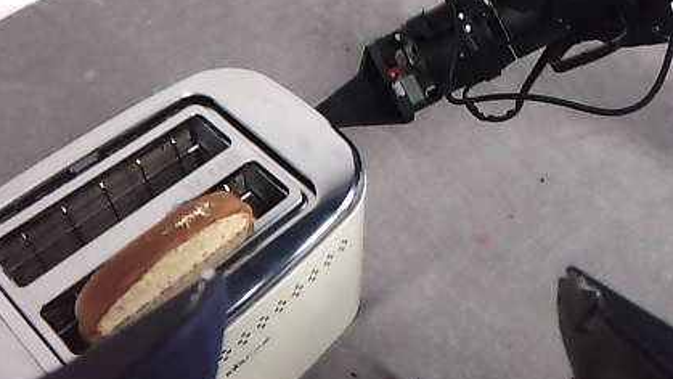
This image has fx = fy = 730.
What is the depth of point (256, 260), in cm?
39.4
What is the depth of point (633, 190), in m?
0.662
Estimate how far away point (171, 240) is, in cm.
36.3
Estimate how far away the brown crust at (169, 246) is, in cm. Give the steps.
Real size: about 9.6 cm
Opposite edges: (77, 319), (235, 195)
Size in the image = sqrt((235 - 77)^2 + (319 - 195)^2) = 201 px
Depth = focal length * real size / size in the image = 730 * 9.6 / 201 = 34.9 cm
